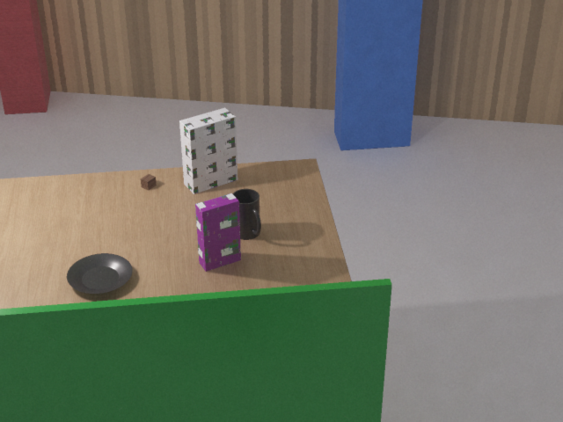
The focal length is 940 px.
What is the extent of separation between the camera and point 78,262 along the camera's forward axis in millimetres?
2391

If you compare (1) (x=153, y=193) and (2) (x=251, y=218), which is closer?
(2) (x=251, y=218)

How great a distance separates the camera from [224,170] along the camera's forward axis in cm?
269.7

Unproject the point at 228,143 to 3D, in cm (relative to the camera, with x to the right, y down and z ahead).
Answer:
(-15.0, -18.9, 265.6)

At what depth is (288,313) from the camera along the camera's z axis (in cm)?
193.7

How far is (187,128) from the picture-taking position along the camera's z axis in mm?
2569

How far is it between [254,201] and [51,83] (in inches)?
119.24

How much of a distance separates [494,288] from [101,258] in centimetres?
188.7

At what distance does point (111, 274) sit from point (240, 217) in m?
0.36

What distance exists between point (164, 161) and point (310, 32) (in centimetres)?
99.2

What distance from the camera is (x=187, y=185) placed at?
2.70m

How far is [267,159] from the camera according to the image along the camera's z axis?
457.6 cm

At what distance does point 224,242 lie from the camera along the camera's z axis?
7.765 ft

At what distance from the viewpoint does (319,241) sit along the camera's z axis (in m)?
2.49

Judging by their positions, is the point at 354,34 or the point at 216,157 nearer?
the point at 216,157

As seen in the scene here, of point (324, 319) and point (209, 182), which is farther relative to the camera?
point (209, 182)

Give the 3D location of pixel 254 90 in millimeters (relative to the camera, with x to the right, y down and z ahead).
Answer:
(-142, -639, 4990)
